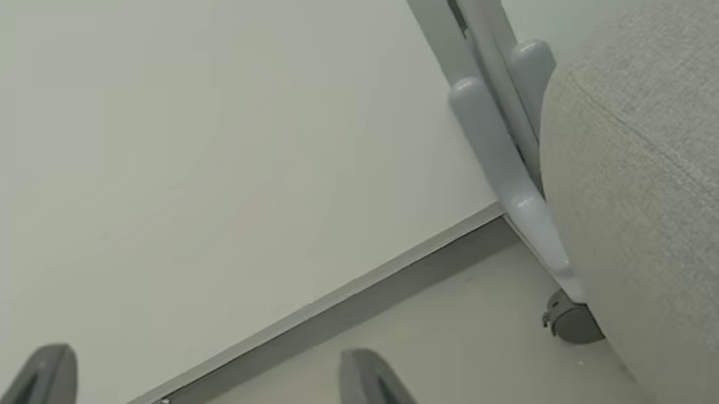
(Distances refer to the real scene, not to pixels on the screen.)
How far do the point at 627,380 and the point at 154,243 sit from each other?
52.5 cm

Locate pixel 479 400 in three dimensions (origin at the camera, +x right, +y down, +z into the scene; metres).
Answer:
(0.125, 0.211, 0.726)

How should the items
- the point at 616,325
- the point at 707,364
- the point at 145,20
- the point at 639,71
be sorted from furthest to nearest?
1. the point at 145,20
2. the point at 616,325
3. the point at 639,71
4. the point at 707,364

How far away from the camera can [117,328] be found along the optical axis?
840 millimetres

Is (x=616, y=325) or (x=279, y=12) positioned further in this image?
(x=279, y=12)

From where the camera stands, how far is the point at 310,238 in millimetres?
835

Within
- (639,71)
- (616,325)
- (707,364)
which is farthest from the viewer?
(616,325)

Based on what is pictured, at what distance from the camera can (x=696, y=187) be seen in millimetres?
355

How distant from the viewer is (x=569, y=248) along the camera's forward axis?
0.568m

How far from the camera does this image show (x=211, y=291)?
84.2 cm

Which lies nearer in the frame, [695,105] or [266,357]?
[695,105]

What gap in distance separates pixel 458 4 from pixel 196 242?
385mm

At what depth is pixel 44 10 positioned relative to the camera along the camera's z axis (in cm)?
66.4

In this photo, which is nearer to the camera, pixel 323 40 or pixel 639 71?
pixel 639 71

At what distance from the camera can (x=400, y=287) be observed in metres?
0.939

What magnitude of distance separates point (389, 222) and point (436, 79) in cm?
17.2

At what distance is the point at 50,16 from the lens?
0.667 metres

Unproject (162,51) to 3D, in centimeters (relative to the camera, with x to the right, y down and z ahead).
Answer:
(-20.8, -16.2, 70.7)

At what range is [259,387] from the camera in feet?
3.001

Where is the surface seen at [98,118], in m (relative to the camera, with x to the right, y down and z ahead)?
(-0.290, -0.099, 0.720)

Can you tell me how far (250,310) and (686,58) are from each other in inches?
23.27

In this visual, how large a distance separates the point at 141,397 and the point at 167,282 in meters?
0.208

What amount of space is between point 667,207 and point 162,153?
21.13 inches
